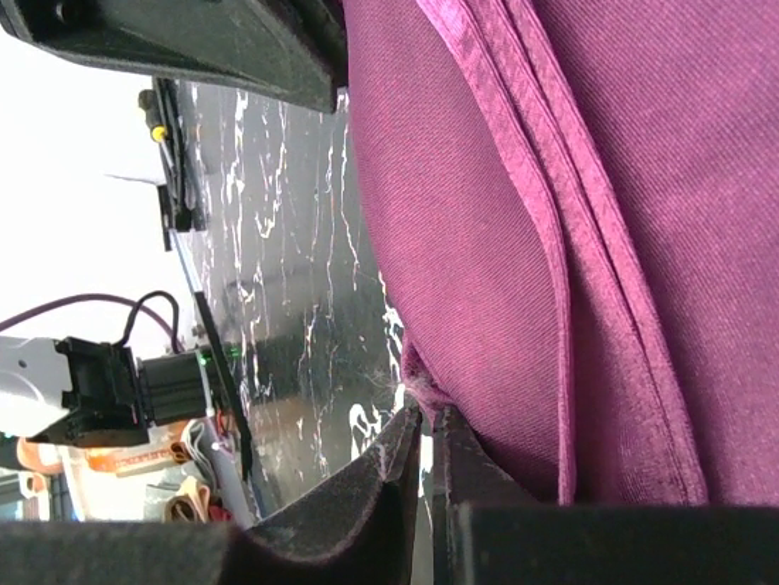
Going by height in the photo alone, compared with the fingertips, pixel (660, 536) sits lower.
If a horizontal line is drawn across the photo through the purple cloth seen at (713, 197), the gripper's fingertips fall below it.
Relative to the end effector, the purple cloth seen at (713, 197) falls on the right.
